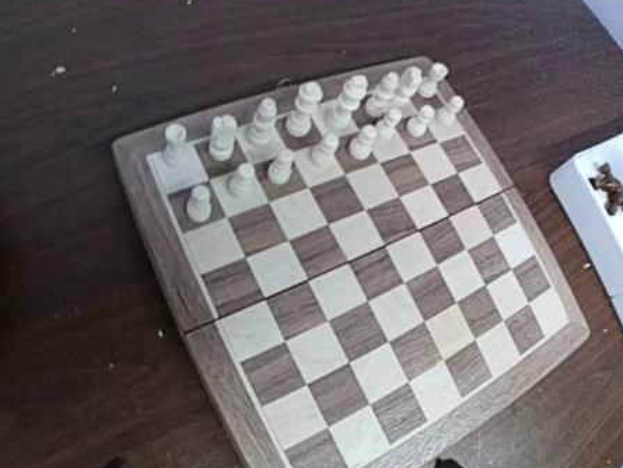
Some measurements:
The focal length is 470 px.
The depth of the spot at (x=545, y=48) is 515 mm.
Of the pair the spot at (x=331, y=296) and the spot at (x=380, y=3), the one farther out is the spot at (x=380, y=3).
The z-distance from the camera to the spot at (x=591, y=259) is 405 mm.
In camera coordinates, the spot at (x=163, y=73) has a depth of 362 mm.
